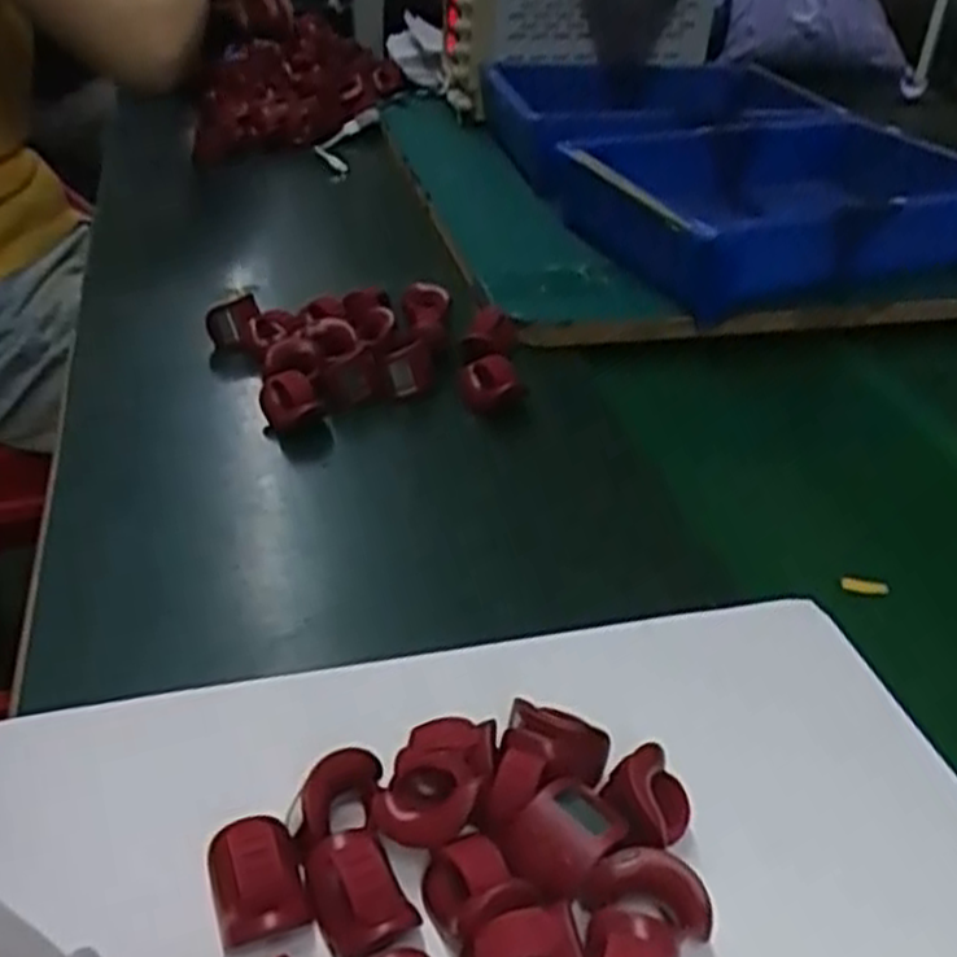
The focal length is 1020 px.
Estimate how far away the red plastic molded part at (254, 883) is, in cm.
33.8
